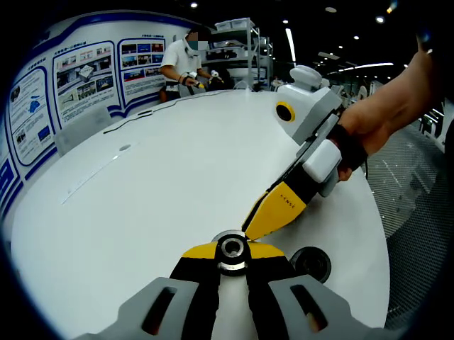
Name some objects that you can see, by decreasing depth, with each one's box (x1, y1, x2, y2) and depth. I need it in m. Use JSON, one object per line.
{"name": "white plastic bin", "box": [206, 47, 248, 60], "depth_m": 1.836}
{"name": "black round ring", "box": [290, 246, 331, 283], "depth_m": 0.099}

